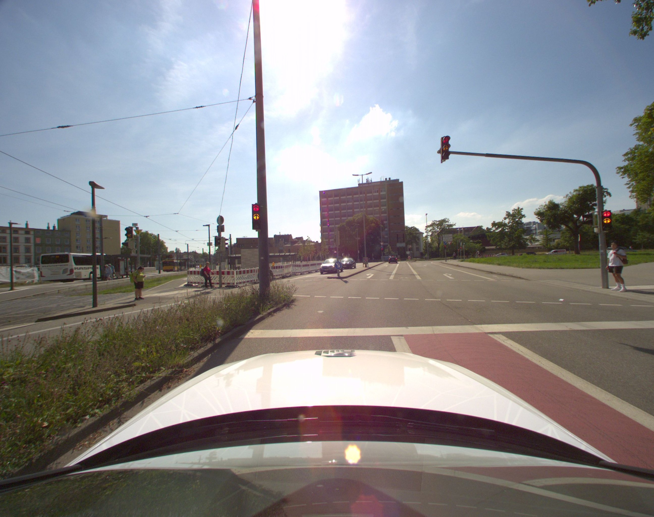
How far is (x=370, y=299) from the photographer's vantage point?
344 inches

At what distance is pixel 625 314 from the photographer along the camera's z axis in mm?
5902

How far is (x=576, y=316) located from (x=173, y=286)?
2026cm

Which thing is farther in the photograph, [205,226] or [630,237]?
[630,237]

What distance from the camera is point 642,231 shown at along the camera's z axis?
200 ft

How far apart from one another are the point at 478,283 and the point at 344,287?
699 centimetres

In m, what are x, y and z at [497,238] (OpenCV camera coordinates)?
(53.31, -5.78, 78.57)

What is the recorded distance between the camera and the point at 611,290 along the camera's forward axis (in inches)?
368

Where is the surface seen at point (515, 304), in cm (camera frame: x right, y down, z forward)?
(553, 142, 735)

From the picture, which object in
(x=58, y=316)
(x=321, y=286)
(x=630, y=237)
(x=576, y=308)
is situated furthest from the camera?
(x=630, y=237)

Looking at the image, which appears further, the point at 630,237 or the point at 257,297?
the point at 630,237

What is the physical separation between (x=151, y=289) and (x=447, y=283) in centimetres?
1795

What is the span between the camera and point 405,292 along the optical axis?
10273 millimetres

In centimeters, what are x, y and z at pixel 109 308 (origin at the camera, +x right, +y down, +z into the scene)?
(-816, 185, 899)

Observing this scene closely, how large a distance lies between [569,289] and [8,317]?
2106cm

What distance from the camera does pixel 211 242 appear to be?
20.9m

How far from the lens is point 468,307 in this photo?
7.17 meters

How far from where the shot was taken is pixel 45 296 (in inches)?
595

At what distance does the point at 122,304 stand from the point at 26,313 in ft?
10.6

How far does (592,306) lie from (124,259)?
40594 mm

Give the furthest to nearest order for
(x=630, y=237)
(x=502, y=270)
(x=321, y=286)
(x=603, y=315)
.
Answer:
(x=630, y=237) > (x=502, y=270) > (x=321, y=286) > (x=603, y=315)

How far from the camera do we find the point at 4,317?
8.39 metres

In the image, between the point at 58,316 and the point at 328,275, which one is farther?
the point at 328,275
